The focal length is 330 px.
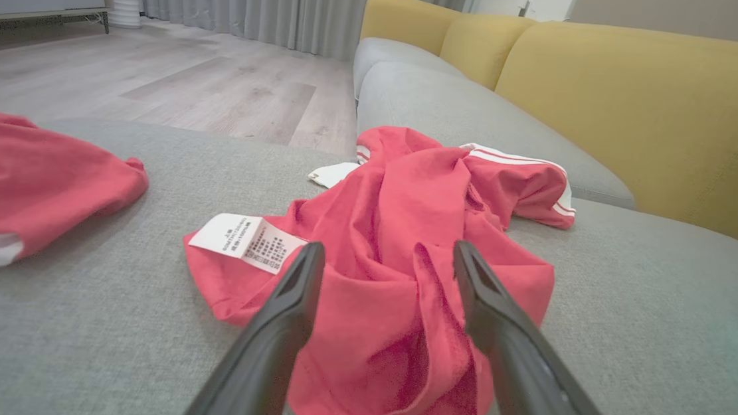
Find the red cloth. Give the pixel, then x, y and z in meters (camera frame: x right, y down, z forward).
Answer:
(28, 172), at (-0.186, -0.019, 0.180)

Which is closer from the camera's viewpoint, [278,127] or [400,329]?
[400,329]

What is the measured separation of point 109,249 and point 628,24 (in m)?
1.674

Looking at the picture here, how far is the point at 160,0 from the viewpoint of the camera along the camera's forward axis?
311.6 cm

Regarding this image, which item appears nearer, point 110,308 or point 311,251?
point 311,251

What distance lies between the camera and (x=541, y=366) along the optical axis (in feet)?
0.202

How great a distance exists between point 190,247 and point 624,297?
30.6 cm

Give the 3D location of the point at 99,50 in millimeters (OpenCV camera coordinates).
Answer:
(-1510, -882, 1886)

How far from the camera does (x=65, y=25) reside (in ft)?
7.379

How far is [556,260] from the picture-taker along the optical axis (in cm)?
26.1

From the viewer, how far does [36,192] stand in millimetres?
182

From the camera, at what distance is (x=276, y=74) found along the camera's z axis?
2298mm

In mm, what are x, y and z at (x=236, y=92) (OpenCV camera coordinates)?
(-681, -591, 1738)

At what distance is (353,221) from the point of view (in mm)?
189

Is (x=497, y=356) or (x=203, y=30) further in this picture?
(x=203, y=30)

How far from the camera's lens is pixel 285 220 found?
22.4 cm

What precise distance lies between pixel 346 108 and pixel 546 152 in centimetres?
145.3

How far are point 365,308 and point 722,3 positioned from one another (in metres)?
1.393

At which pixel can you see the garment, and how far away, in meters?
(393, 191), 0.211 meters
